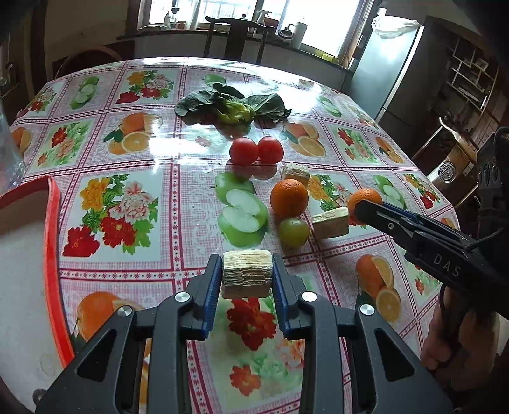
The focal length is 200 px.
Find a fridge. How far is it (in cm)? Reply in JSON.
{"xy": [385, 73], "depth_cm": 88.2}
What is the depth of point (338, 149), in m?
0.295
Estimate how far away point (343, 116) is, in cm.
36.1
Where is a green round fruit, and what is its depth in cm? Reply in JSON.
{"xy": [293, 231], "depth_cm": 15.8}
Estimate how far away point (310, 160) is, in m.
0.259
